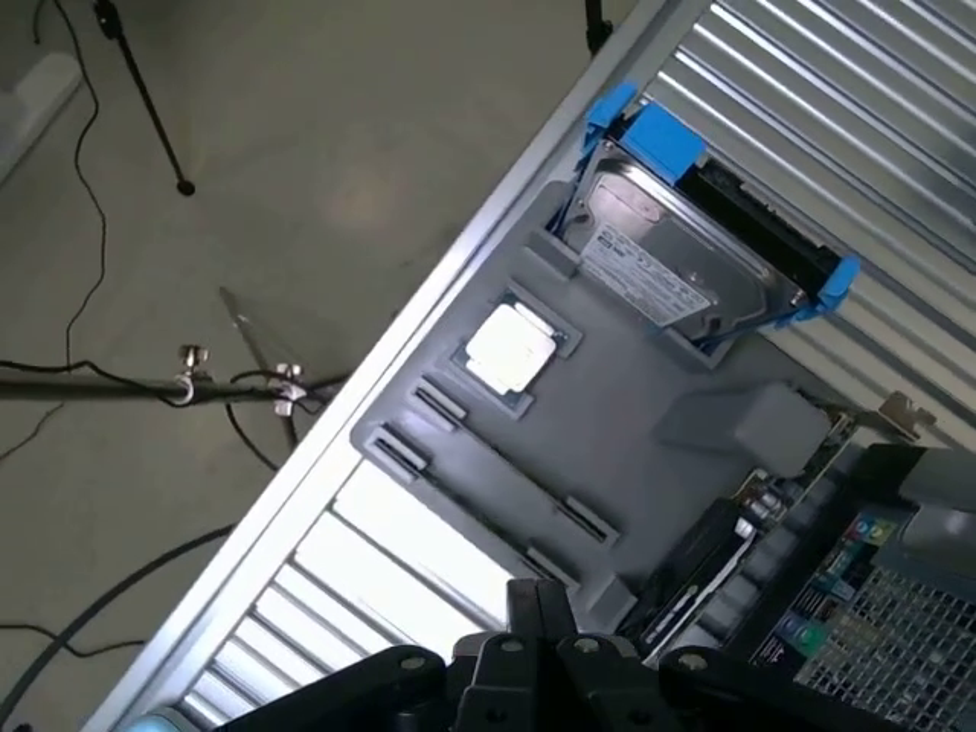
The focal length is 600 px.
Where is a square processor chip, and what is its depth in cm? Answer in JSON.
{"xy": [510, 349], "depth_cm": 35.1}
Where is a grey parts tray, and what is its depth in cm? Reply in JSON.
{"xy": [642, 382], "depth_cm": 36.4}
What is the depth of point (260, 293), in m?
1.241
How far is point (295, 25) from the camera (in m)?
1.292
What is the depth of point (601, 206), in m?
0.261
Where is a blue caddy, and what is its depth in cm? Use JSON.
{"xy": [665, 144], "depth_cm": 21.6}
